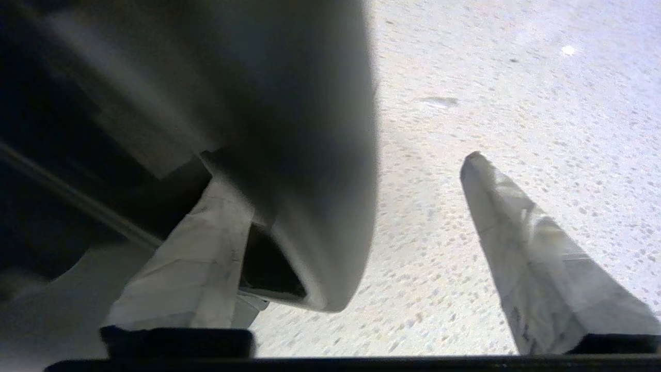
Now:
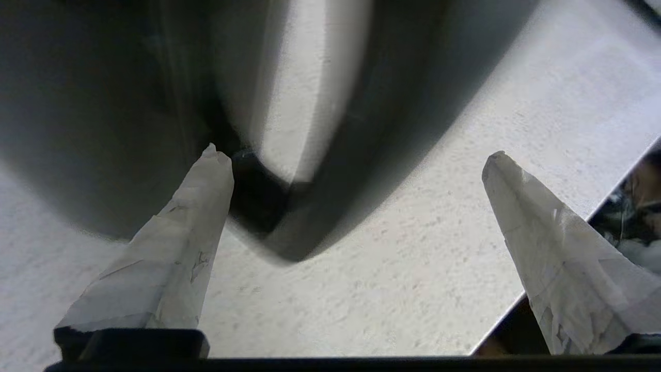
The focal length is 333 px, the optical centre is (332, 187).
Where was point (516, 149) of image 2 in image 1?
[551, 192]
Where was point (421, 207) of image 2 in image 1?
[391, 298]
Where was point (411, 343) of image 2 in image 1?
out of view
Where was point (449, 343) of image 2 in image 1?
out of view
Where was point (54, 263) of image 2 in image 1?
out of view
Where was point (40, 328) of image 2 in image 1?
out of view
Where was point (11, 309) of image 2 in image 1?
out of view
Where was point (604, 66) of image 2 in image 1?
out of view
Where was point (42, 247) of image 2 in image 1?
out of view
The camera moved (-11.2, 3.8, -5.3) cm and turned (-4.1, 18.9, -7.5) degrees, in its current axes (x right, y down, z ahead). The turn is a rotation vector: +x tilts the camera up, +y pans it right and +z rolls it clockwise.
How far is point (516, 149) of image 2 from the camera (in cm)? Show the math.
In image 1: (551, 192)
Lens distortion: small
Without the rotation = (551, 192) rotated by (4.1, -18.9, 7.5) degrees = (417, 187)
Shift in x = 417 − 516 = -99 px
Pixels from centre = 417 − 332 = 85 px
Depth = (focal length × move right − pixels from centre × move ahead) / shift = (333 × (-11.2) − 85 × (-5.3)) / (-99) = (-3729.6 − (-450.5)) / (-99) = -3279.1 / (-99) = 33.1 cm
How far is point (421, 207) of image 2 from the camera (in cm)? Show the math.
In image 1: (391, 298)
Lens distortion: small
Without the rotation = (391, 298) rotated by (4.1, -18.9, 7.5) degrees = (267, 272)
Shift in x = 267 − 421 = -154 px
Pixels from centre = 267 − 332 = -65 px
Depth = (focal length × move right − pixels from centre × move ahead) / shift = (333 × (-11.2) − (-65) × (-5.3)) / (-154) = (-3729.6 − 344.5) / (-154) = -4074.1 / (-154) = 26.5 cm
